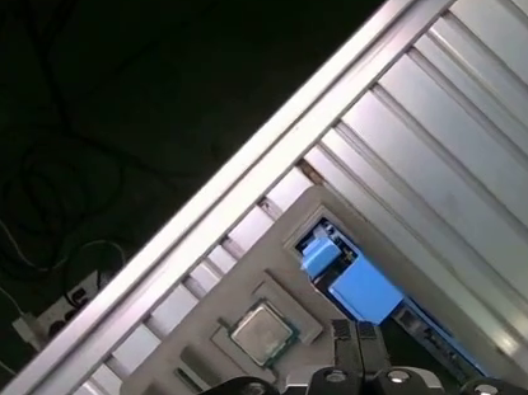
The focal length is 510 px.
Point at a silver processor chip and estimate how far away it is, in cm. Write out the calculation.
Location: (262, 333)
Edges: (244, 316), (279, 351)
Apparent size = sqrt((279 - 244)^2 + (351 - 316)^2) = 49 px
Real size: about 3.3 cm
Depth = focal length * real size / apparent size = 510 * 3.3 / 49 = 34.3 cm
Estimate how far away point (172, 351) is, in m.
0.352
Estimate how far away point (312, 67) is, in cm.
120.8
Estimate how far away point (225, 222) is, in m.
0.367
